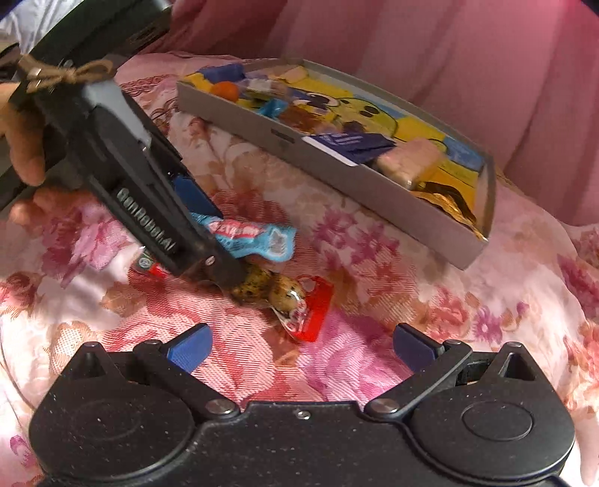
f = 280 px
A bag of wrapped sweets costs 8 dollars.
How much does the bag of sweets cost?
The bag of sweets costs 8 dollars.
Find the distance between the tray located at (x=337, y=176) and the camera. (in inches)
approximately 8.5 in
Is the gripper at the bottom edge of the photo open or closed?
It is open.
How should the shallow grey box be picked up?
Keep it level and hold it by its sides so the loose items inside don't spill.
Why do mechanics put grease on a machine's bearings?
Grease reduces friction and wear between the moving parts.
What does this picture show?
A black gripper with blue pads is in front of a floral cloth, where a second hand-held device reaches toward wrapped sweets beside a shallow grey box of small items.
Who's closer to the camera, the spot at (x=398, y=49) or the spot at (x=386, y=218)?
the spot at (x=386, y=218)
